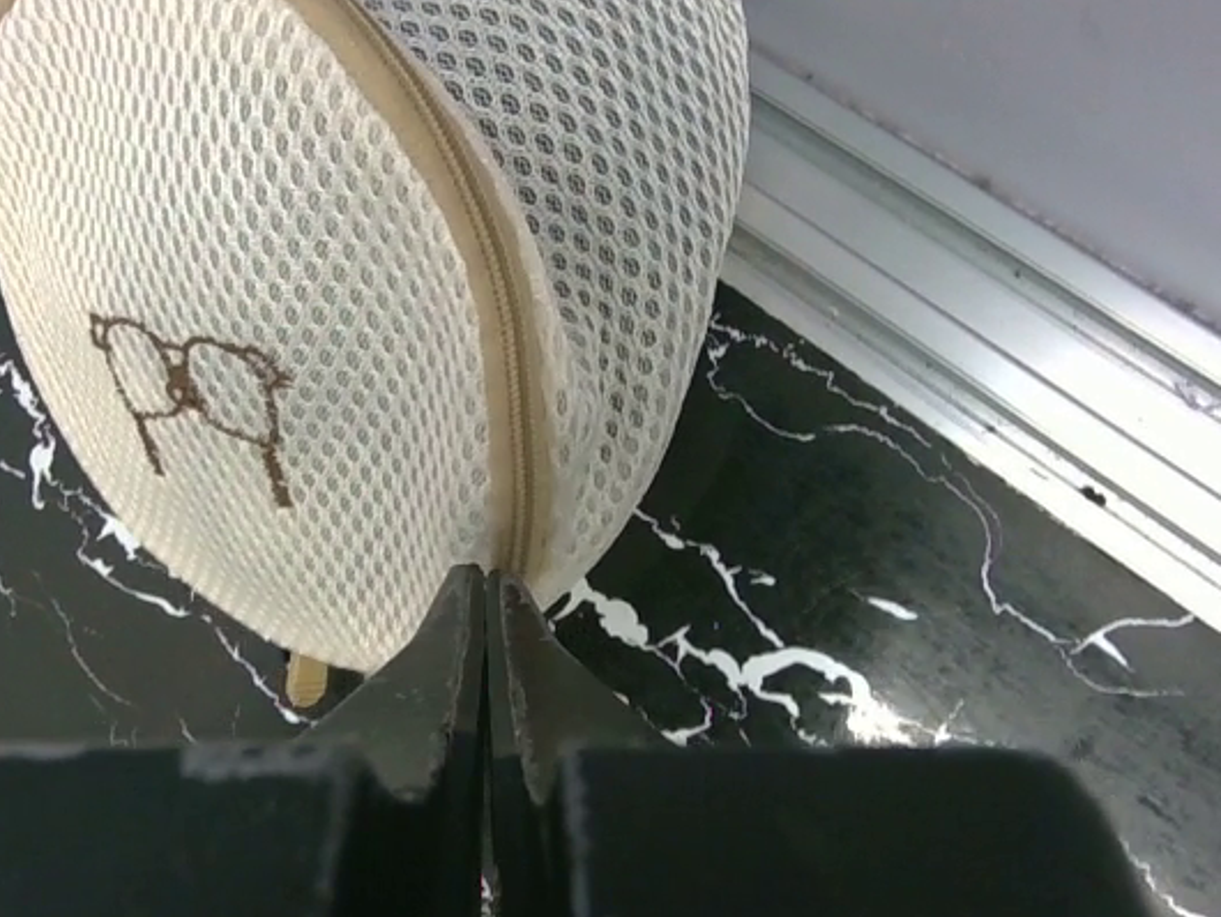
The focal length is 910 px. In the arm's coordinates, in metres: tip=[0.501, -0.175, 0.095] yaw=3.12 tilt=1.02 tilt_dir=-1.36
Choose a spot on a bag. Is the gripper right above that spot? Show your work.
Bag: at (358, 196)
Where the gripper would land: (597, 582)
Offset right in the picture ≈ -0.010 m
Offset up in the picture ≈ 0.060 m
Picture right, in the arm's axes = (cos(yaw), sin(yaw)) = (cos(3.12), sin(3.12)) = (-1.000, 0.022)
Picture up, in the arm's axes = (-sin(yaw), cos(yaw)) = (-0.022, -1.000)
Move = offset right · picture right + offset up · picture up = -0.010 · (-1.000, 0.022) + 0.060 · (-0.022, -1.000) = (0.009, -0.060) m
Target = tip + move = (0.501, -0.175) + (0.009, -0.060) = (0.510, -0.235) m
Length of the move = √(0.009² + (-0.060)²) = 0.061 m
Lined up (within 0.02 m)? 0.061 ≥ 0.02, so no
